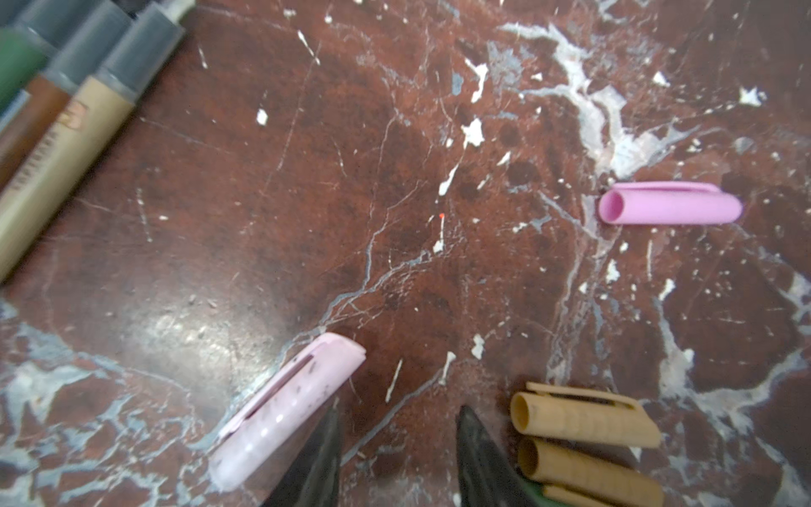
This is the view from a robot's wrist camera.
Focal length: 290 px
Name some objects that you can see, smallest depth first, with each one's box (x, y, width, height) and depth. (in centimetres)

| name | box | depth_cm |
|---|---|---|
| light pink pen cap | [209, 333, 157, 158] | 9.5 |
| tan pen cap | [518, 437, 146, 70] | 10.3 |
| tan pen cap | [510, 382, 151, 66] | 10.7 |
| light pink pen cap | [598, 182, 145, 43] | 11.6 |

